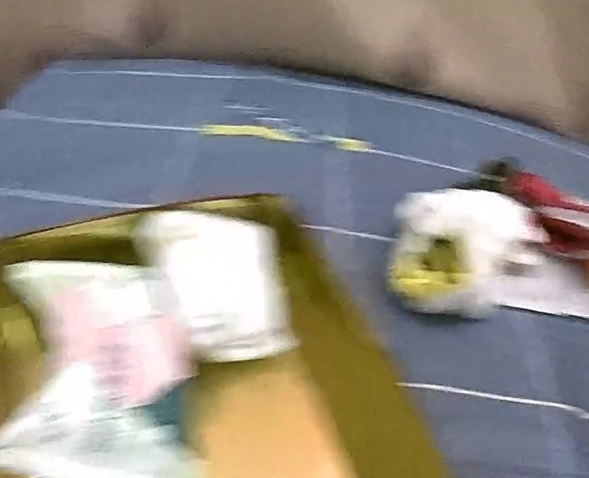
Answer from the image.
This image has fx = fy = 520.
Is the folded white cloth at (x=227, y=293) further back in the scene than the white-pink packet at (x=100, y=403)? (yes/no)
yes
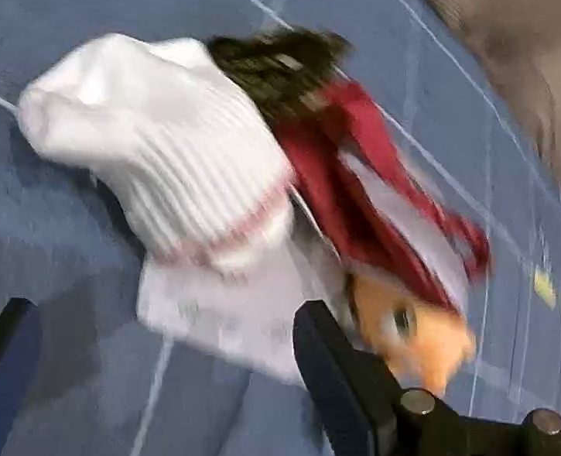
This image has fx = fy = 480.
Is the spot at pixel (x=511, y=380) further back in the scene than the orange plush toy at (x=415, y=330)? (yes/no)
yes
